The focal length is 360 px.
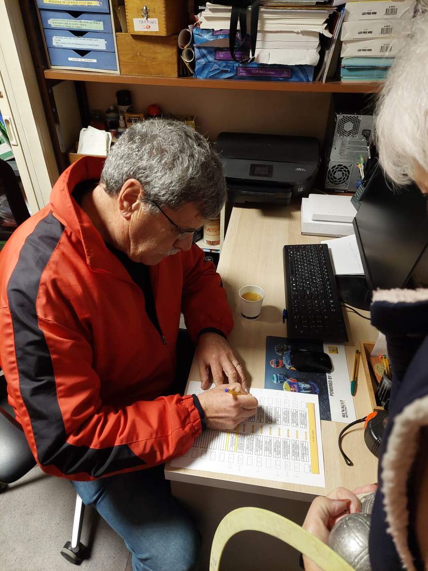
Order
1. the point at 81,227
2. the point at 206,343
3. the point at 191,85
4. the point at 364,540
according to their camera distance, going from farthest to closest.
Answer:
the point at 191,85, the point at 206,343, the point at 81,227, the point at 364,540

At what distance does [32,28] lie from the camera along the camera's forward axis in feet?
4.94

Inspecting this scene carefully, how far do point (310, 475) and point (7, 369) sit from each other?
2.18 feet

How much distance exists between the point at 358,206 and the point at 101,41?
4.17 ft

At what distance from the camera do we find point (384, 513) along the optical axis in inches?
13.3

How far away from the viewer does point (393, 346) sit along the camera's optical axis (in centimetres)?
36

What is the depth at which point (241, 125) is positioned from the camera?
1917 mm

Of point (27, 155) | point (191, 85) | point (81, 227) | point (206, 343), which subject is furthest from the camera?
point (27, 155)

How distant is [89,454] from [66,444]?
5 centimetres

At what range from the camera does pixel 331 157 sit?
5.34 feet

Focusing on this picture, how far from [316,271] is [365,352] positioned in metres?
0.37

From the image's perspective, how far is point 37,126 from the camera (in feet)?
5.54

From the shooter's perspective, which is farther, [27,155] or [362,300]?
[27,155]

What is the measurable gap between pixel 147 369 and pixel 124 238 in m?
0.38

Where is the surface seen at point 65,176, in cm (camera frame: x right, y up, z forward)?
(-36, 27, 87)

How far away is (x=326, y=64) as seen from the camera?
139 cm

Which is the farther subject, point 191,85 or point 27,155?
point 27,155

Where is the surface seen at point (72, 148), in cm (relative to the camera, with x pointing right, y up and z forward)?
(-77, 74, 194)

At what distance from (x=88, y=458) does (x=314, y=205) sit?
1.28 metres

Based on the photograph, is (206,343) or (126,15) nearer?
(206,343)

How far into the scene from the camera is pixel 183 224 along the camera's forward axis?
866 mm

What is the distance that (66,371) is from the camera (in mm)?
755

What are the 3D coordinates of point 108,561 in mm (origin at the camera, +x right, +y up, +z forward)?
(-378, -988, 1279)
